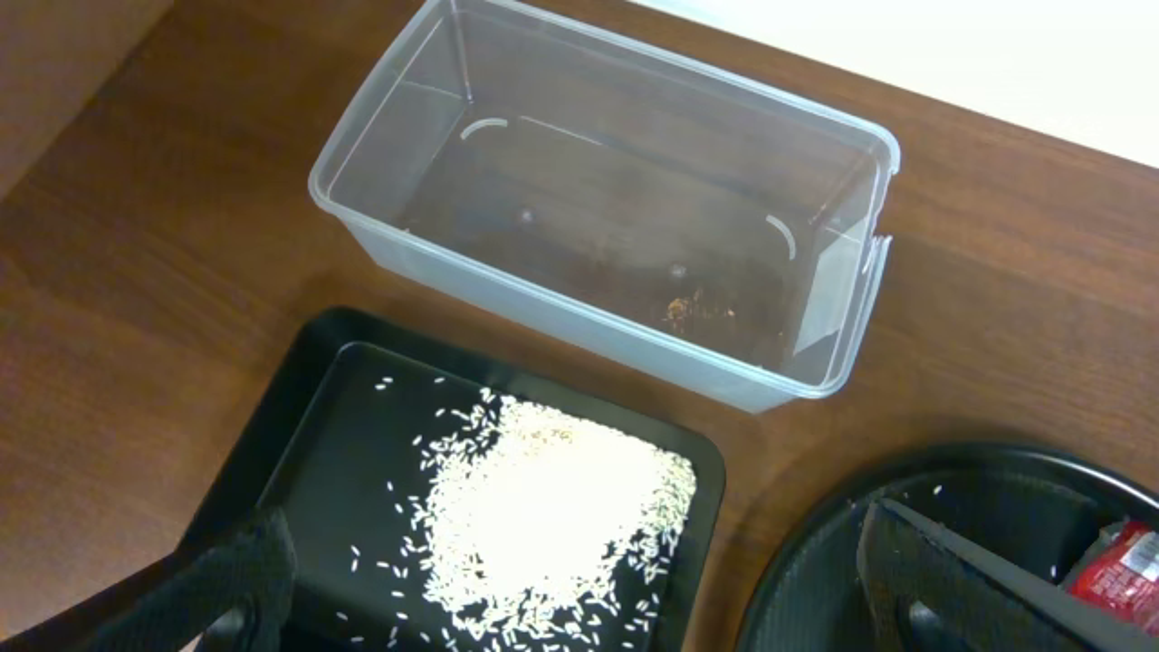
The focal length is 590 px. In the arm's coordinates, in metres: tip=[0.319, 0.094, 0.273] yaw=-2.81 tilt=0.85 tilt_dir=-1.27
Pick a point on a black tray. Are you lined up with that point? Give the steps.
Black tray: pixel (323, 446)
Spot straight below the gripper: (560, 558)
Gap right in the image ≈ -0.152 m
Gap up in the image ≈ 0.065 m
Image right, in the arm's axes = (cos(yaw), sin(yaw)) = (cos(-2.81), sin(-2.81)) = (-0.946, -0.326)
Image up, in the arm's axes = (-sin(yaw), cos(yaw)) = (0.326, -0.946)
Move = gap right × image right + gap up × image up = -0.152 × (-0.946, -0.326) + 0.065 × (0.326, -0.946) = (0.165, -0.012) m
Goal = tip + move = (0.319, 0.094) + (0.165, -0.012) = (0.484, 0.082) m
Distance to move = √(0.165² + (-0.012)²) = 0.165 m
Lined up (within 0.02 m)? 0.165 ≥ 0.02, so no
